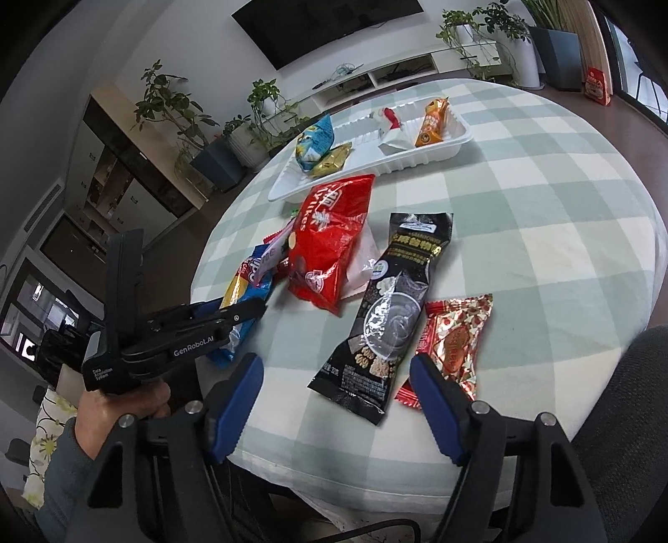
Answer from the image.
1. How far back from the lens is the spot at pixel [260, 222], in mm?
Somewhere near 374 millimetres.
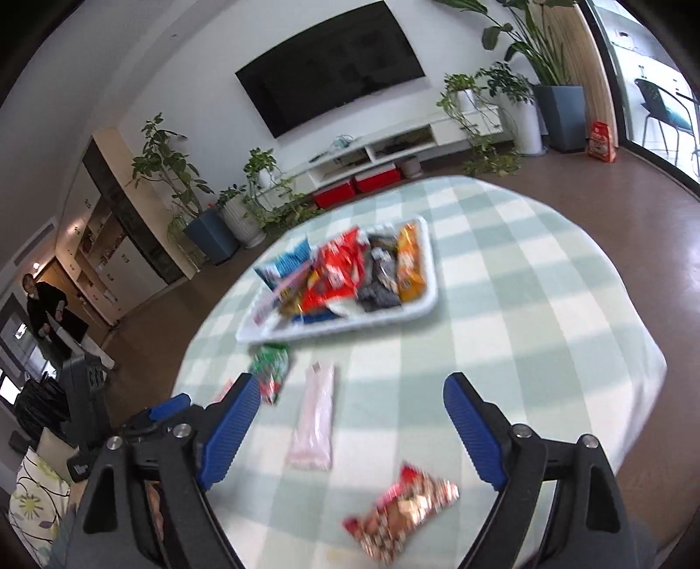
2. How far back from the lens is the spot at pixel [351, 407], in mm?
Somewhere near 241 millimetres.
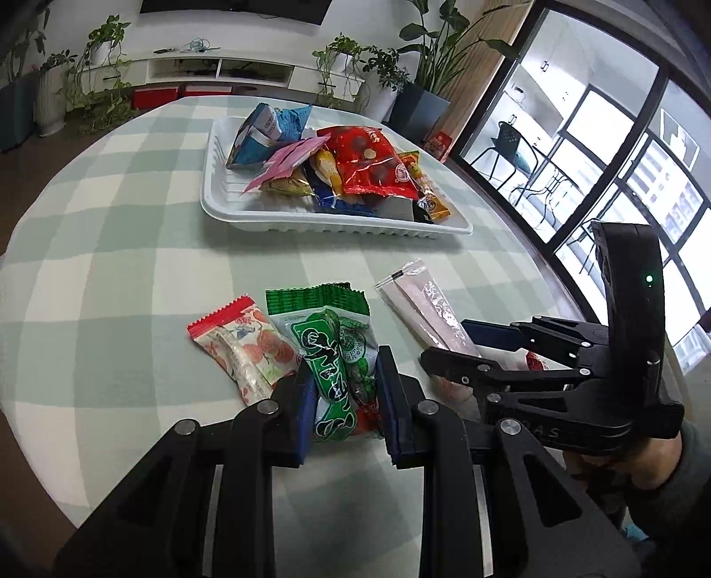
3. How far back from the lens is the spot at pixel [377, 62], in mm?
Somewhere near 1738 millimetres.
